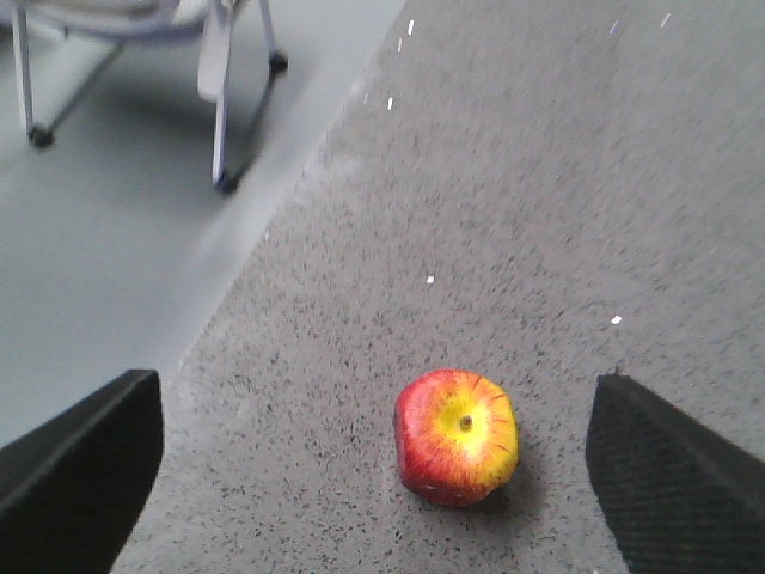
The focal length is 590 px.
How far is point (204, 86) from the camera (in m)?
1.259
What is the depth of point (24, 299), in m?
1.324
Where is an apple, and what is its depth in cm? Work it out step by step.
Location: (458, 447)
Opposite edges: (457, 370), (457, 506)
Apparent size = 506 - 370 = 136 px
Real size: about 7.3 cm
Depth = focal length * real size / apparent size = 590 * 7.3 / 136 = 31.7 cm
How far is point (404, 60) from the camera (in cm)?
58.7
